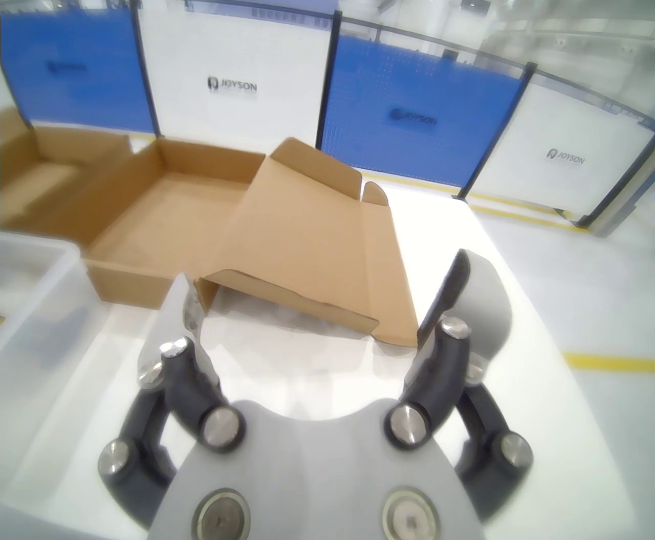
[request] Is point column 348, row 75 at a shallower depth than point column 109, row 153? Answer in JSON.
[reply] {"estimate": false}
[request] Which one's nearer, point column 591, row 257 or point column 463, row 427? Answer in JSON.
[reply] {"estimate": "point column 463, row 427"}
[request] For this image, determine the depth of point column 145, row 378. Report lengths in cm. Answer in JSON.
[reply] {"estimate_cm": 7.6}
[request] What distance separates point column 206, row 67 from the camera in cm? Answer in JSON.
[reply] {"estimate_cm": 186.4}
[request] Need depth of point column 549, row 353 from the camera. Report lengths in cm. Answer in JSON.
[reply] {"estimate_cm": 32.7}
[request] How distant is point column 549, row 353 from point column 206, row 67 in cm? Answer in JSON.
[reply] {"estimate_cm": 257.6}
